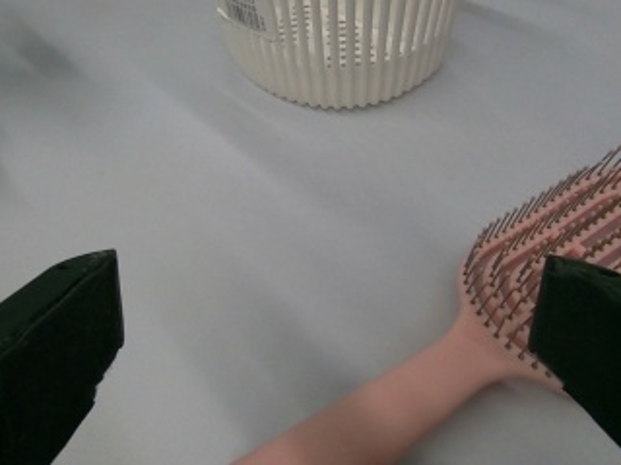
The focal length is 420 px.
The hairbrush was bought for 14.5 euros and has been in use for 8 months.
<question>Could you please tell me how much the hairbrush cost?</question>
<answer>The hairbrush cost 14.5 euros.</answer>
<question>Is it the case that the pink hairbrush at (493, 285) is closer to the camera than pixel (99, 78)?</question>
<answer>yes</answer>
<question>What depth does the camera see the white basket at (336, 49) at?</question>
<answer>8.3 inches</answer>
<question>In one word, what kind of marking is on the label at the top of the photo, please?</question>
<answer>Barcode</answer>
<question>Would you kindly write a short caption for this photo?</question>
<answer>A pink hairbrush lies on a pale surface near a white slatted basket.</answer>
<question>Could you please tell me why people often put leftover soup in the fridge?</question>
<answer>People put leftover soup in the fridge because the cold slows spoilage and keeps it safe to eat for longer.</answer>
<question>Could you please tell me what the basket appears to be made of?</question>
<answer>The basket appears to be made of plastic.</answer>
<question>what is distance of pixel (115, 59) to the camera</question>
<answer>11.9 inches</answer>
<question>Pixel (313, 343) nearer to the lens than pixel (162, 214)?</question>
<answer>yes</answer>
